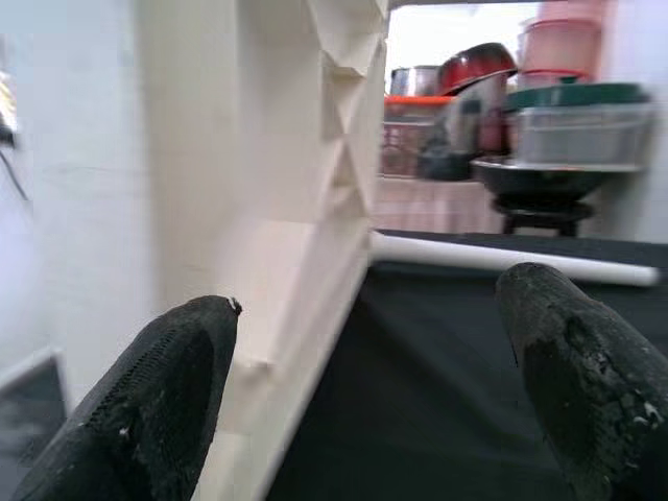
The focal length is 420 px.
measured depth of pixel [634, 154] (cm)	95
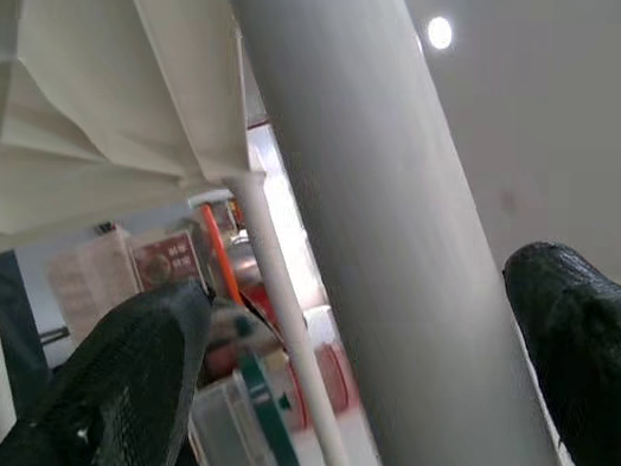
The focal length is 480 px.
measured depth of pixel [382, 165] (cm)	8
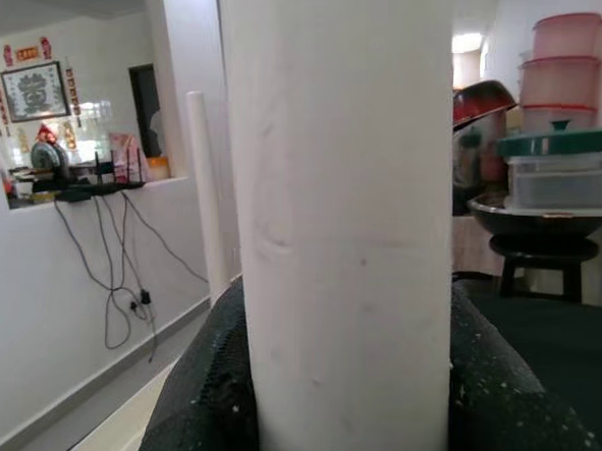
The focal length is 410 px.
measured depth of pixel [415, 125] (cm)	7
